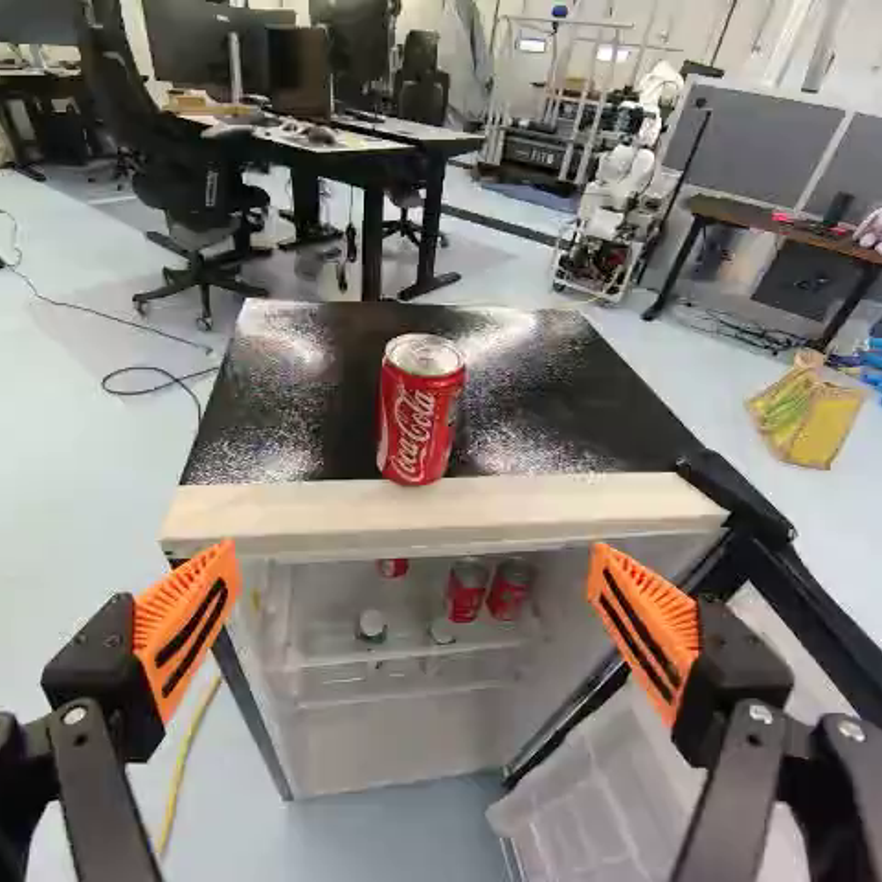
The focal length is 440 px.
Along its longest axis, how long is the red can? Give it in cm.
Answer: About 10.8 cm.
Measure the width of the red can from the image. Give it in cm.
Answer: About 5.2 cm.
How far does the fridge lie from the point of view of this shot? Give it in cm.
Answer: About 42.6 cm.
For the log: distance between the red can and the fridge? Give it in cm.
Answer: About 17.1 cm.
